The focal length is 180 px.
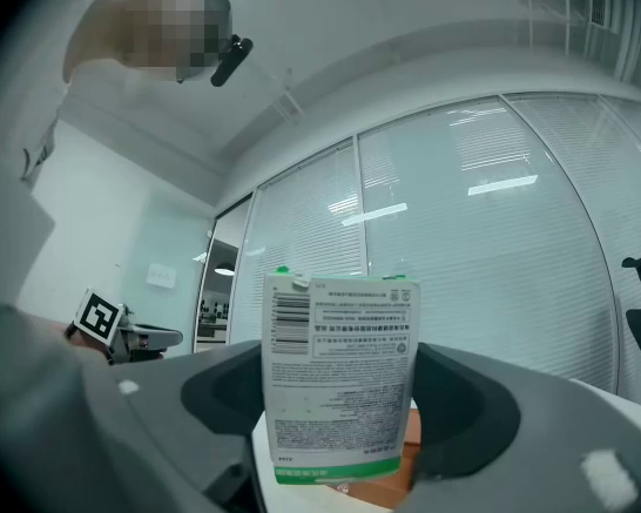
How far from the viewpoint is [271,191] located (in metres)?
1.50

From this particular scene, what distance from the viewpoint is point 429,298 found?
594 mm

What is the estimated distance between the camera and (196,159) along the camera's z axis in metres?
2.06

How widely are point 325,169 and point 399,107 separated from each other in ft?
2.29

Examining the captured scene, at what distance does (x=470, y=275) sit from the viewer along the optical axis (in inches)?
20.64

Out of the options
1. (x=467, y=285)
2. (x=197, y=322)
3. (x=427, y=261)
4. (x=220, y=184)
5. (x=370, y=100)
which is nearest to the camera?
(x=467, y=285)

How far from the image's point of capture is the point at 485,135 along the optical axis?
0.58 metres

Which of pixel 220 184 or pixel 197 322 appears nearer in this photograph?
pixel 197 322

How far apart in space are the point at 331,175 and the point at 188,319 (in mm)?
2109

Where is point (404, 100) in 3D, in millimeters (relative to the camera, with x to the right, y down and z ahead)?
(568, -1132, 933)

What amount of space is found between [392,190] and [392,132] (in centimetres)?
48.2

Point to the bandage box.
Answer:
(339, 373)

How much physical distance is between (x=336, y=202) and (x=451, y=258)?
0.69 m

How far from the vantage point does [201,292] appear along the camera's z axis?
1.89 metres

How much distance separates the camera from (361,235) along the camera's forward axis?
33.28 inches

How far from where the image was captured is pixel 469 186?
1.953ft

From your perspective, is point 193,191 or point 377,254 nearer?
point 377,254

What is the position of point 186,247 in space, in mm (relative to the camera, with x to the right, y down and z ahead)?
(-1585, -107, 1863)
